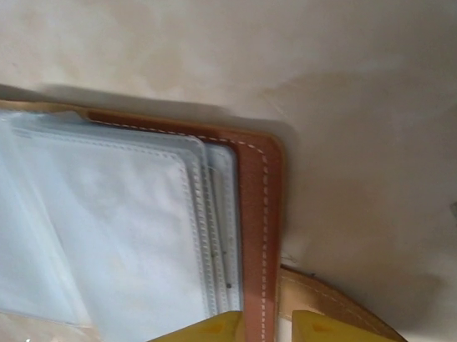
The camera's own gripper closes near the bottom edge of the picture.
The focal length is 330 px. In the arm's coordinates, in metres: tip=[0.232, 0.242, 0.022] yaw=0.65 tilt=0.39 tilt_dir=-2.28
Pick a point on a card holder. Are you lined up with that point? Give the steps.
Card holder: at (258, 206)
Spot straight below the gripper: (278, 305)
Error right in the picture ≈ -0.005 m
Error up in the picture ≈ 0.034 m
Picture right, in the arm's axes = (cos(yaw), sin(yaw)) = (cos(0.65), sin(0.65)) = (0.796, 0.605)
Picture up, in the arm's axes = (-sin(yaw), cos(yaw)) = (-0.605, 0.796)
Move = error right * picture right + error up * picture up = -0.005 * (0.796, 0.605) + 0.034 * (-0.605, 0.796) = (-0.025, 0.024) m
Target = tip + move = (0.232, 0.242) + (-0.025, 0.024) = (0.207, 0.266) m
Length of the move = sqrt((-0.025)^2 + 0.024^2) = 0.035 m
Lined up (within 0.02 m)? 0.035 >= 0.02, so no
